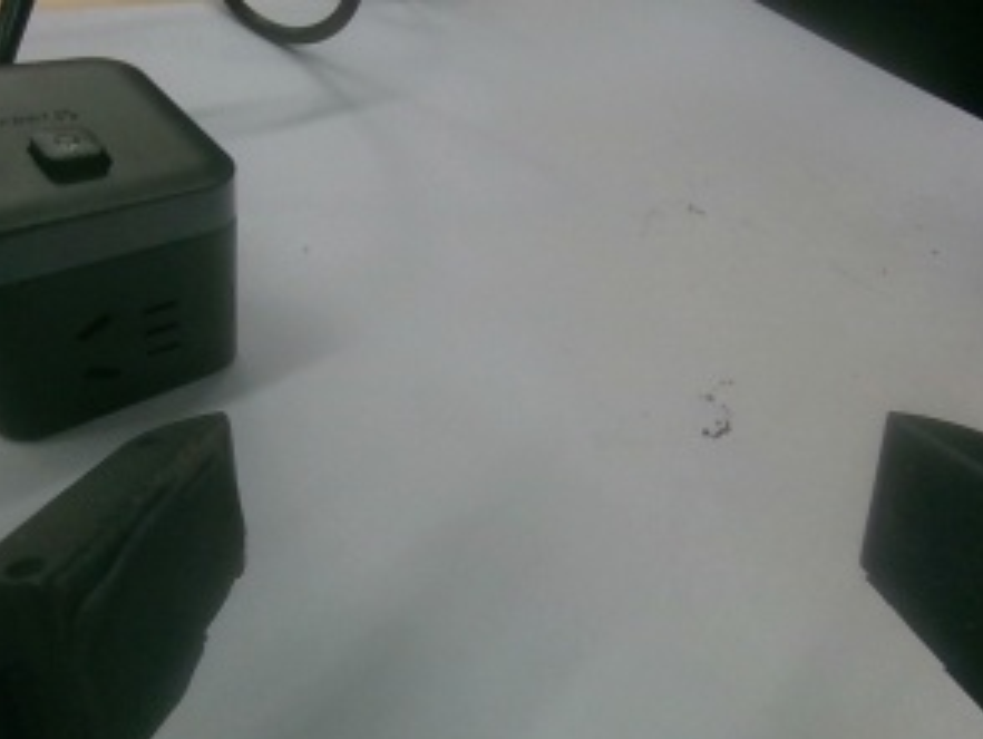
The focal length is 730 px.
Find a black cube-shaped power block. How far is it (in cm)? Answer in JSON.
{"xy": [51, 182], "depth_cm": 13.7}
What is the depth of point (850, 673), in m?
0.174
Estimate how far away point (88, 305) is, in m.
0.148
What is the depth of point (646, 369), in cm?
23.2
